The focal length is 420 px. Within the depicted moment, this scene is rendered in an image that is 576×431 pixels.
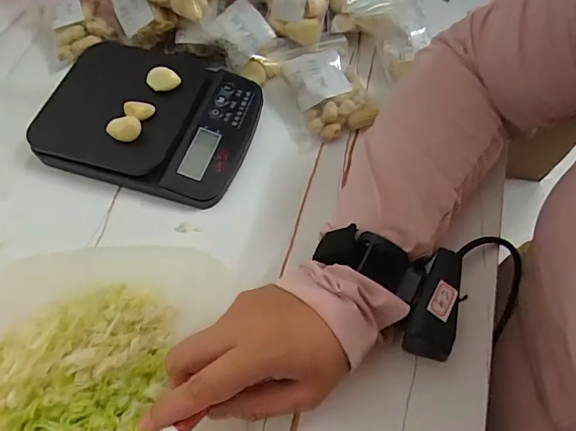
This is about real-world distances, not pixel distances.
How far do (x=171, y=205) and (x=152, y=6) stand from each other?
0.200 m

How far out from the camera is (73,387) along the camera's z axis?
0.859 ft

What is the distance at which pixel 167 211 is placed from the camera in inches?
13.78

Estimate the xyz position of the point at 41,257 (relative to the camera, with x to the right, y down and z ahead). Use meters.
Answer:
(-0.194, 0.033, 0.330)

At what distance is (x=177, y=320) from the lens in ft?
0.996

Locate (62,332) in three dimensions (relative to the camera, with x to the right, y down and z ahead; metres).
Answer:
(-0.149, 0.077, 0.277)

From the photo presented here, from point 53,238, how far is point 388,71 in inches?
13.15

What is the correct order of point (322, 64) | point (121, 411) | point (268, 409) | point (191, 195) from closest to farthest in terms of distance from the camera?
point (268, 409), point (121, 411), point (191, 195), point (322, 64)

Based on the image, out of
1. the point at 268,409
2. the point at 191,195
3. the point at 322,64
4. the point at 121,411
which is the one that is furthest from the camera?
the point at 322,64

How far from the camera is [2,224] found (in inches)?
13.61

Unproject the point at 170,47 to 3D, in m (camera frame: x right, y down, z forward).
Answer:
(-0.119, -0.171, 0.427)

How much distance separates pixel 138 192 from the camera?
0.358 metres

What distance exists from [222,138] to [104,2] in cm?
21.7

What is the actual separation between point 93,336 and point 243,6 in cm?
31.4

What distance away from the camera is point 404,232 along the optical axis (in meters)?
0.274

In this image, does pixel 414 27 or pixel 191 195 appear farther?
pixel 414 27

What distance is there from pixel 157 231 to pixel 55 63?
23.3 centimetres

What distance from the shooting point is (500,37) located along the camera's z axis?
0.288m

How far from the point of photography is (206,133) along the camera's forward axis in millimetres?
365

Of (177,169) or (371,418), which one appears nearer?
(371,418)

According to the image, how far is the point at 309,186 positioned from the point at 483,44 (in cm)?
16.8

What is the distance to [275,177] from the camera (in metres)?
0.373

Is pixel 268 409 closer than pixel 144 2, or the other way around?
pixel 268 409
